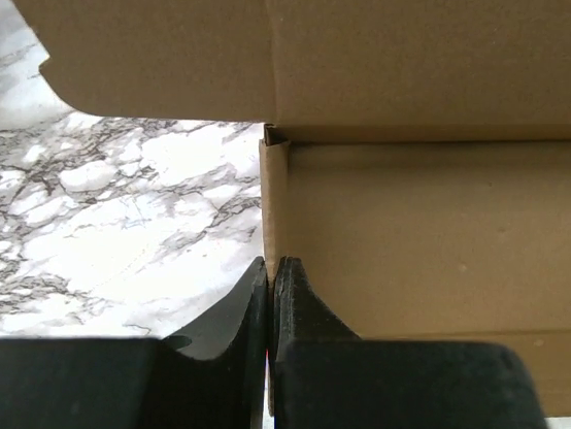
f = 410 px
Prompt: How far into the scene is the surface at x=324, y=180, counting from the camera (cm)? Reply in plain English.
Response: 17.9 cm or so.

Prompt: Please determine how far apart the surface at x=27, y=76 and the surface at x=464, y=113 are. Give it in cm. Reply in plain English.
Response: ~33.6 cm

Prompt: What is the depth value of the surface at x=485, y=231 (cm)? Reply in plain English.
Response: The surface at x=485, y=231 sits about 18.6 cm away.

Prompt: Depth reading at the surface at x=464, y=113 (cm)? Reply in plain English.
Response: About 11.5 cm.

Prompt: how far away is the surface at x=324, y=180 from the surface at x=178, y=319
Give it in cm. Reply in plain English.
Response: Close to 12.5 cm.

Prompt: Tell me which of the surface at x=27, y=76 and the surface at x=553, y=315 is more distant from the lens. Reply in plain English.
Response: the surface at x=27, y=76

